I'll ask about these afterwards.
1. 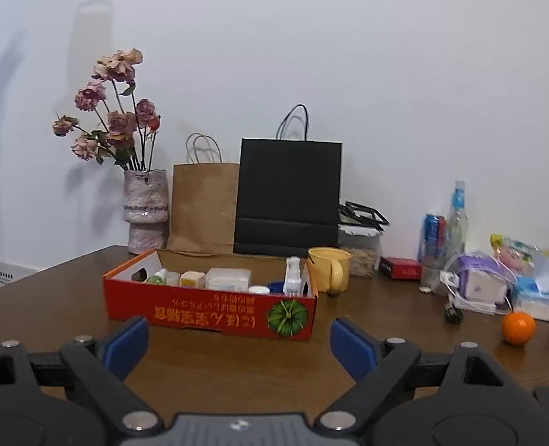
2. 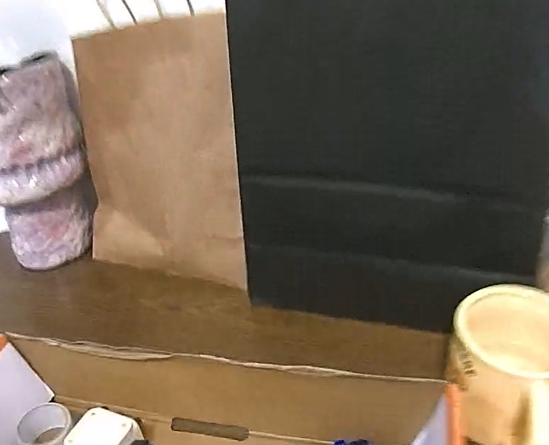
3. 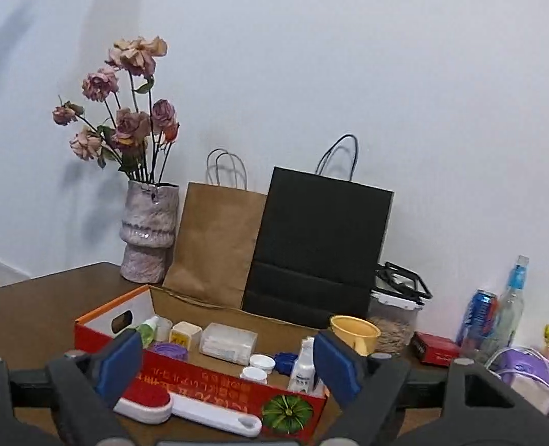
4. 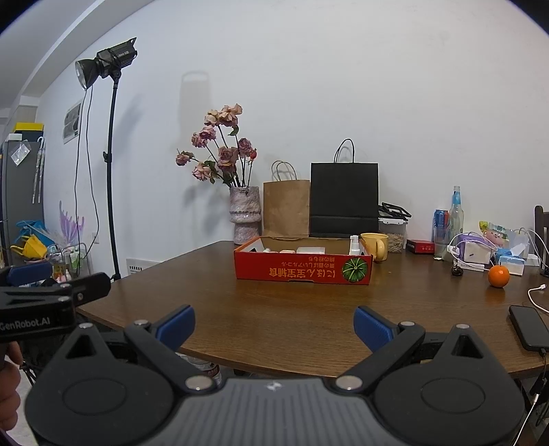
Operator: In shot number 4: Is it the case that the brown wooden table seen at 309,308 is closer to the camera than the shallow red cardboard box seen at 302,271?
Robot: Yes
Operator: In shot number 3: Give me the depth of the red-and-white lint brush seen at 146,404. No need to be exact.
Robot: 38 centimetres from the camera.
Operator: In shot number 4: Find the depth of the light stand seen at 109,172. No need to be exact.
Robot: Roughly 96 centimetres.
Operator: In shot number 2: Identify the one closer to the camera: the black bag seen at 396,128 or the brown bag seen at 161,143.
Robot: That's the black bag.
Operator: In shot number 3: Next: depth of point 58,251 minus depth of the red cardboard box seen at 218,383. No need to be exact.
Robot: I'd say 66 centimetres.
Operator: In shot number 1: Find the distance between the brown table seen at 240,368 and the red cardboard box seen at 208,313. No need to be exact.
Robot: My estimate is 11 centimetres.
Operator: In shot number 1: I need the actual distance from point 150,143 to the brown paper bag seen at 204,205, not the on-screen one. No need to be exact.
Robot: I get 28 centimetres.
